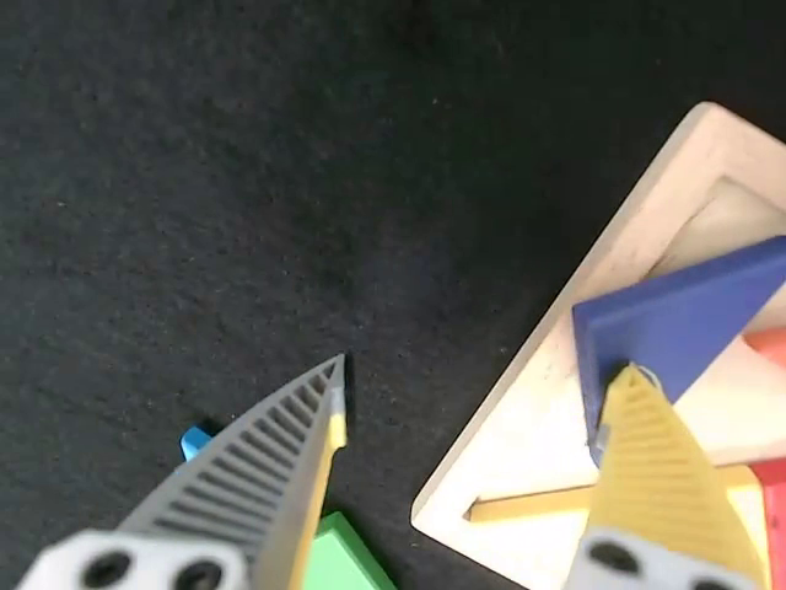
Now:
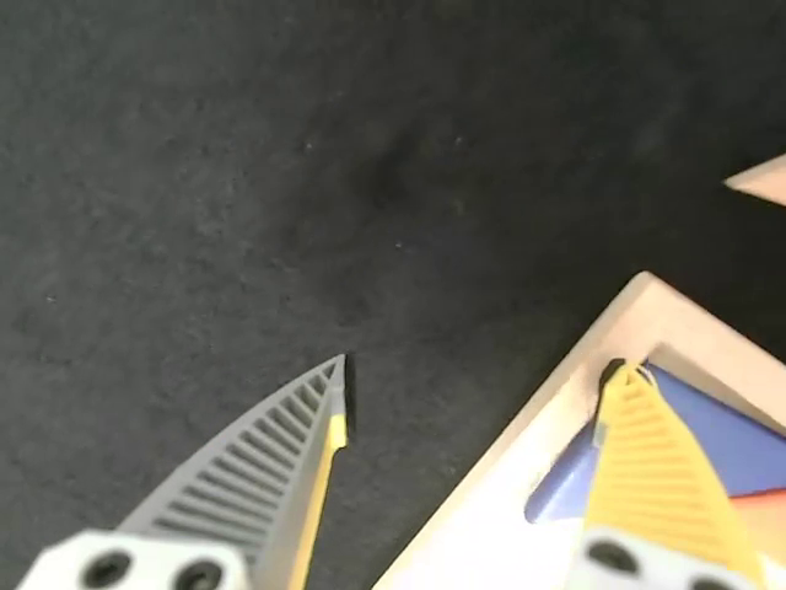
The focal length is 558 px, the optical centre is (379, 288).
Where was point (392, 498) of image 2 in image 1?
[441, 395]
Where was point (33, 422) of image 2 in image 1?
[53, 344]
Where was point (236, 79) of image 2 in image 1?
out of view
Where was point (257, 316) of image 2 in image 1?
[286, 204]
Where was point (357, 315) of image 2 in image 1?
[396, 193]
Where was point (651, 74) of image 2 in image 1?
out of view
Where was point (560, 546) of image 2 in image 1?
hidden
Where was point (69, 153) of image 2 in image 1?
[68, 32]
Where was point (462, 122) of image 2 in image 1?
out of view
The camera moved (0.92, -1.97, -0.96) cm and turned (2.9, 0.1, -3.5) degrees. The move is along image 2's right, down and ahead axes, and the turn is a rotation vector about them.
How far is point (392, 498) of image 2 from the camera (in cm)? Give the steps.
Match in image 1: (441, 395)
Lens distortion: small
Corrected for the turn = (441, 395) rotated by (-2.9, -0.1, 3.5) degrees = (433, 428)
Disparity in y = 428 - 498 = -70 px
Pixels from centre = 428 - 288 = 140 px
Depth = (focal length · move down - pixels from centre · move ahead) / disparity = (558 · (-1.97) - 140 · (-0.96)) / (-70) = (-1099.26 - (-134.4)) / (-70) = -964.86 / (-70) = 13.8 cm
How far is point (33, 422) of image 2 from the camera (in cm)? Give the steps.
Match in image 1: (53, 344)
Lens distortion: small
Corrected for the turn = (53, 344) rotated by (-2.9, -0.1, 3.5) degrees = (46, 353)
Disparity in y = 353 - 422 = -69 px
Pixels from centre = 353 - 288 = 65 px
Depth = (focal length · move down - pixels from centre · move ahead) / disparity = (558 · (-1.97) - 65 · (-0.96)) / (-69) = (-1099.26 - (-62.4)) / (-69) = -1036.86 / (-69) = 15.0 cm
